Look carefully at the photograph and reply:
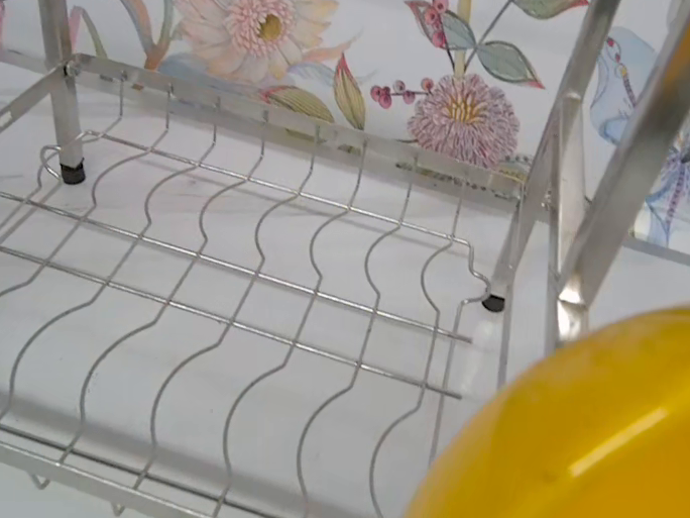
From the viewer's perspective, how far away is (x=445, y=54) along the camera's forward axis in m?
0.540

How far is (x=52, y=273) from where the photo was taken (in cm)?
42.3

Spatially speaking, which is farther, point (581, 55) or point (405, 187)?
point (405, 187)

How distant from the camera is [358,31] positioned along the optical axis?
1.795 feet

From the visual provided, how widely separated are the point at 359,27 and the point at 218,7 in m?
0.122

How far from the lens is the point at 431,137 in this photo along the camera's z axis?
22.88 inches

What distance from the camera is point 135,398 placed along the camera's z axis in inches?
14.51

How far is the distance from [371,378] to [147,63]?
369 millimetres

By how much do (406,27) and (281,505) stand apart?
0.359 meters

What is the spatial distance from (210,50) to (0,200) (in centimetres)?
21.7

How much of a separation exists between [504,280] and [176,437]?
0.227 meters

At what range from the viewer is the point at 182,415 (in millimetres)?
364

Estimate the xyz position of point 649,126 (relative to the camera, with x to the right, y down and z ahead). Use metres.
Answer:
(0.091, -0.037, 0.199)

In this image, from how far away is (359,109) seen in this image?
1.912ft

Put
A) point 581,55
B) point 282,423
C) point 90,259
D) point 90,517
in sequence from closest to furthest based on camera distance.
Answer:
1. point 90,517
2. point 581,55
3. point 282,423
4. point 90,259

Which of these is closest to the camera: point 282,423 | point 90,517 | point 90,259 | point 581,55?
point 90,517

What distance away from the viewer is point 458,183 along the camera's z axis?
0.592 metres

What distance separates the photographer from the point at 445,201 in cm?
53.9

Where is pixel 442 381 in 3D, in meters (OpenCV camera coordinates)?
(0.058, 0.067, 0.405)

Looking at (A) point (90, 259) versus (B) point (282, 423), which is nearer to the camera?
(B) point (282, 423)

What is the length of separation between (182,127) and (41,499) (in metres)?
0.315

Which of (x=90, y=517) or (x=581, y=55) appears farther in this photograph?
(x=581, y=55)

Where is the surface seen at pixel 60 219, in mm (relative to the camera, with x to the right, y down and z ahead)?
(-192, -26, 460)
